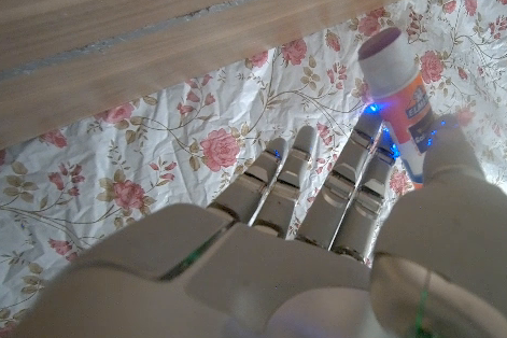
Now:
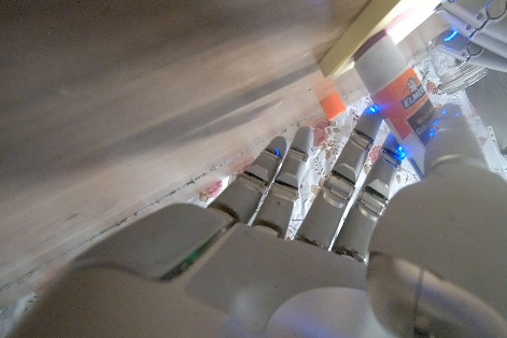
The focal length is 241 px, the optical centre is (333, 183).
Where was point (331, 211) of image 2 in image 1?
moved
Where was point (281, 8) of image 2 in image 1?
out of view
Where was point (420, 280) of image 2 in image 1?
moved
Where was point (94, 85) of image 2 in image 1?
out of view
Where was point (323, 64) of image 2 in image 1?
out of view
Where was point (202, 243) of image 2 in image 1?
on the gripper
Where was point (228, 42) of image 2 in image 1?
out of view
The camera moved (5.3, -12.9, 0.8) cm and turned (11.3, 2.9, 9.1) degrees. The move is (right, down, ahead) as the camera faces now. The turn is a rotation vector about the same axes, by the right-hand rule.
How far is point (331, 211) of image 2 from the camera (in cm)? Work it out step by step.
Match in image 1: it moved, so can't triangulate
Estimated depth ≈ 11.8 cm
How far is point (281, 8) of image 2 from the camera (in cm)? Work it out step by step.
Match in image 1: out of view, so can't triangulate
Estimated depth ≈ 7.5 cm
